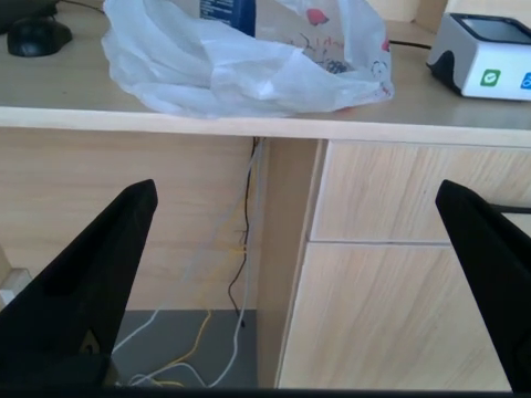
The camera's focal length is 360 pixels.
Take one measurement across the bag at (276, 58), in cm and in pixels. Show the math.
Actual size ≈ 28.7 cm
Edge pixels: (107, 58), (391, 58)
Apparent size = 391 - 107 = 284 px
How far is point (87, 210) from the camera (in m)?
0.94
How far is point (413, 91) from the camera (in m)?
0.39
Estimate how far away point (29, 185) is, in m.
0.89
